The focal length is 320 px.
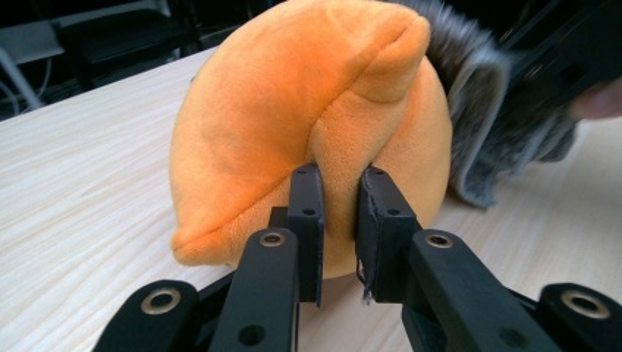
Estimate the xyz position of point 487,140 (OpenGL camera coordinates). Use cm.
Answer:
(10.0, 2.0, -17.9)

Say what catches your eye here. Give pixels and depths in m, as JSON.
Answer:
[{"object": "round orange plush cushion", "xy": [308, 125], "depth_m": 0.099}]

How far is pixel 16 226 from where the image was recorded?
198 millimetres

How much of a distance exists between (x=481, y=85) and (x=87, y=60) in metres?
1.213

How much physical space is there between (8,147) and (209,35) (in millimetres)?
2053

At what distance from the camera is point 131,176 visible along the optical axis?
9.08 inches

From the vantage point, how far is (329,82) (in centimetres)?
9.5

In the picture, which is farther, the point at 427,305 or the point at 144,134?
the point at 144,134

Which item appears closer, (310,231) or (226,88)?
(310,231)

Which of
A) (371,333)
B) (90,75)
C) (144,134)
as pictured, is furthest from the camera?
(90,75)

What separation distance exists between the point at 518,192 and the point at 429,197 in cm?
12.1

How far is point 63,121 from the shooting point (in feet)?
0.962

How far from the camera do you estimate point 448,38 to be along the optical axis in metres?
0.147

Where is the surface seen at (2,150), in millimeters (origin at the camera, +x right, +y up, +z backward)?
(-255, 21, -261)

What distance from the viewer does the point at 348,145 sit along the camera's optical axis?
9.5 cm

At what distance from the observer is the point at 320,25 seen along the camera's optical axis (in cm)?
9.5

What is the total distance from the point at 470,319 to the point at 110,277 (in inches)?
7.13

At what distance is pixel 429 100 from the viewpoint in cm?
11.0
